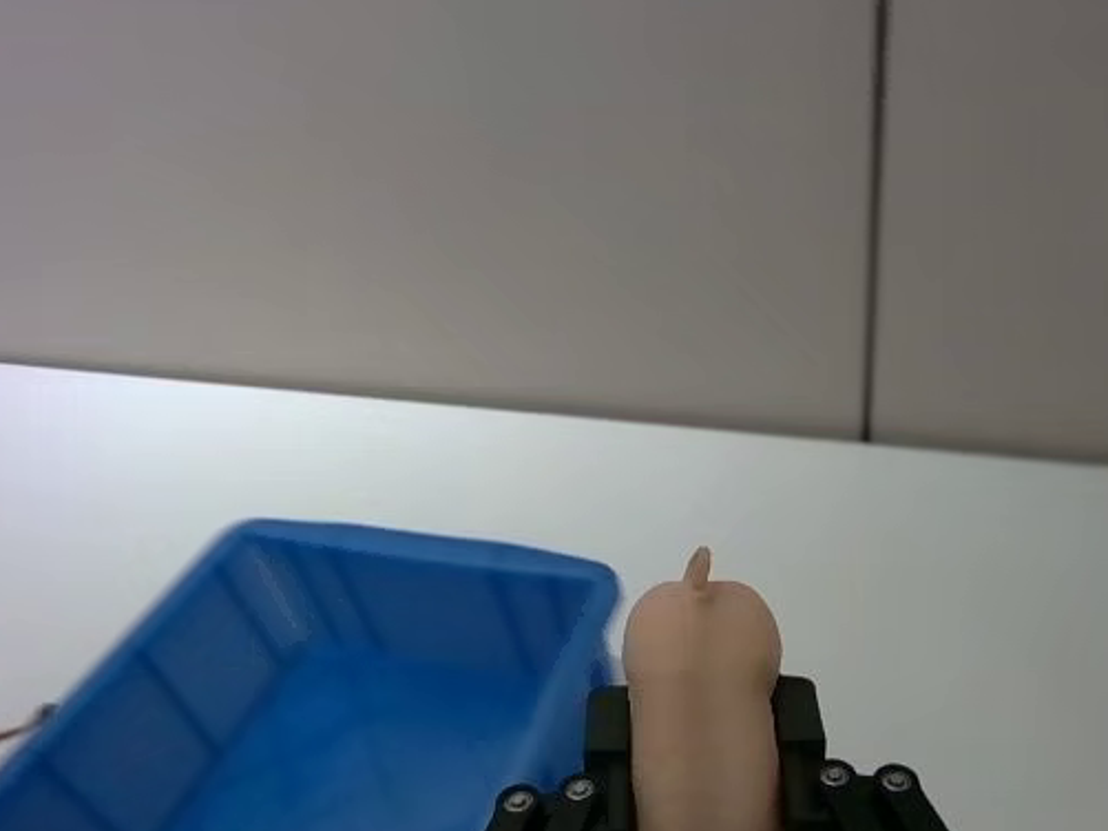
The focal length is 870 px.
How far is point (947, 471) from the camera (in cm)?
45.1
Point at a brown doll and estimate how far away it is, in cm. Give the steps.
Position in the image: (702, 637)
Edges: (633, 724), (770, 716)
Size in pixels = √((770 - 633)² + (724 - 716)²) = 137 px
True size ≈ 2.5 cm
Depth = focal length × true size / size in pixels = 870 × 2.5 / 137 = 15.9 cm
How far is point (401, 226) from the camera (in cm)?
48.6
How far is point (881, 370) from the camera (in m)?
0.455
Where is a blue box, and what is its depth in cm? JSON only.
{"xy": [239, 825], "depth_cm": 33.5}
